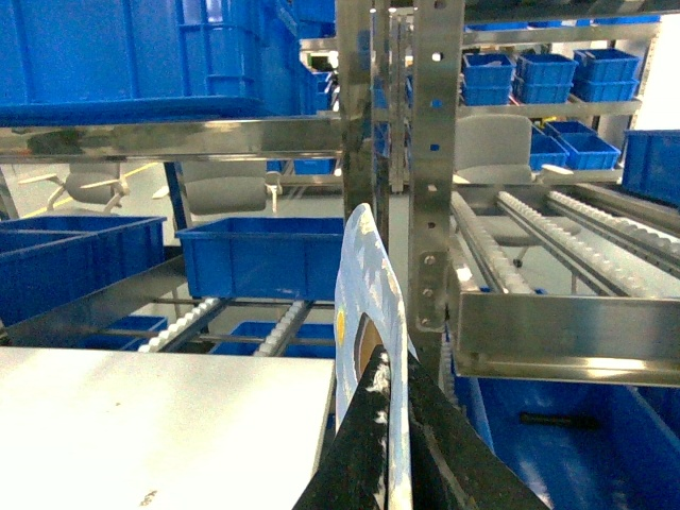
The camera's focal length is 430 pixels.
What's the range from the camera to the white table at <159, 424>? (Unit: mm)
543 mm, roughly.
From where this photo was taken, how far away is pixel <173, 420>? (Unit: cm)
Roughly 54.8 cm from the viewpoint.
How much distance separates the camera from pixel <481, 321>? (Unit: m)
Depth: 0.477 m.
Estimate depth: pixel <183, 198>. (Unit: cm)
The depth is 133.2 cm.
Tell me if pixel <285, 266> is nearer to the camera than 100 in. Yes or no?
yes
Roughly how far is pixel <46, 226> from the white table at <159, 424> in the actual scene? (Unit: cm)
About 116.1 cm.
